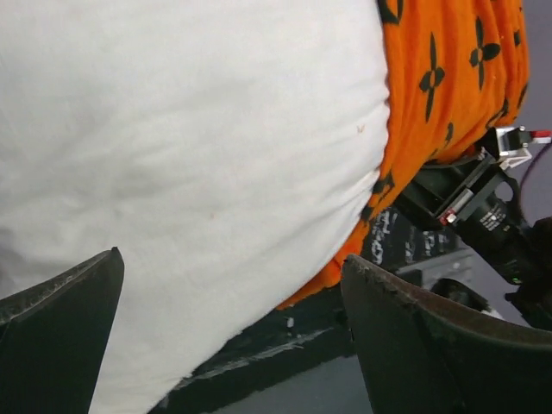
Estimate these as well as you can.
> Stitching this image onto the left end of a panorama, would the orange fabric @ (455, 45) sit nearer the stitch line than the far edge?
Yes.
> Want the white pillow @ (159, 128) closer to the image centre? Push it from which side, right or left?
Left.
